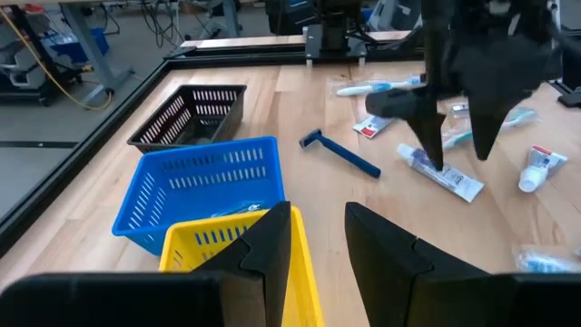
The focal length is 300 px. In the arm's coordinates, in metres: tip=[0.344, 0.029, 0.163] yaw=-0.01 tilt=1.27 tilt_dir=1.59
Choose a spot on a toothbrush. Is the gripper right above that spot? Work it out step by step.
Toothbrush: at (358, 90)
Going straight down, the gripper lands: below the picture
Error right in the picture ≈ 0.090 m
Error up in the picture ≈ 0.405 m
Picture right, in the arm's axes = (cos(yaw), sin(yaw)) = (cos(-0.01), sin(-0.01)) = (1.000, -0.010)
Picture up, in the arm's axes = (-sin(yaw), cos(yaw)) = (0.010, 1.000)
Move = error right × picture right + error up × picture up = 0.090 × (1.000, -0.010) + 0.405 × (0.010, 1.000) = (0.094, 0.404) m
New position = tip + move = (0.344, 0.029) + (0.094, 0.404) = (0.438, 0.433) m
Distance to move = √(0.094² + 0.404²) = 0.415 m
Lined up (within 0.02 m)? 0.415 ≥ 0.02, so no
